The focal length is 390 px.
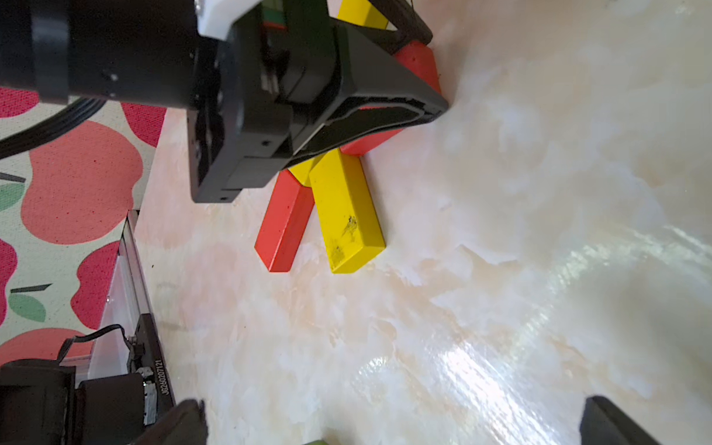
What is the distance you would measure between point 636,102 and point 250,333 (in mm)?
272

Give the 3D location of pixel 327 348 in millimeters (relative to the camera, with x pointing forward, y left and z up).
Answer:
(231, 15, -67)

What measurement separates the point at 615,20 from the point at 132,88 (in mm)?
161

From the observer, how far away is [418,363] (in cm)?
18.0

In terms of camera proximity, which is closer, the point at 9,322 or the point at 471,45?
the point at 471,45

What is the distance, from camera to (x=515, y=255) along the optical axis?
14.9 cm

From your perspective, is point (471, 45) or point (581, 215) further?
point (471, 45)

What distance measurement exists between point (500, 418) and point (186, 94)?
15.5 cm

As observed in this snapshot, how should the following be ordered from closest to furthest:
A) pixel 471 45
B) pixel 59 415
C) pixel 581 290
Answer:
pixel 581 290, pixel 471 45, pixel 59 415

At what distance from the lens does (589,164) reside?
0.429 feet

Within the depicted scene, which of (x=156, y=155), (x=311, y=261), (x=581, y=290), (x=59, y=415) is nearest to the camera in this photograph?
(x=581, y=290)

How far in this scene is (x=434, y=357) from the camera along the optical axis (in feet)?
0.569

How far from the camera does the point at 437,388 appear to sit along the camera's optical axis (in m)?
0.171

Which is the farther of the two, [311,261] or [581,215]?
[311,261]

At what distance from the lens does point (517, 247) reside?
0.148 metres

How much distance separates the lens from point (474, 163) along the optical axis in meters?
0.165

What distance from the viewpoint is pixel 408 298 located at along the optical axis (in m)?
0.188

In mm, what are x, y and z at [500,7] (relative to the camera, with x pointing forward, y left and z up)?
(162, -64, 88)

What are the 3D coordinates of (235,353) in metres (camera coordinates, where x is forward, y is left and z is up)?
(0.317, 0.091, -0.093)

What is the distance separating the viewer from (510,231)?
5.95 inches

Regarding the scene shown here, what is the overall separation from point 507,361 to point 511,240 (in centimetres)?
4.3

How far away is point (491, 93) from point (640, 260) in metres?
0.083

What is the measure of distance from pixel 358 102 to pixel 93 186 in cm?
60.8
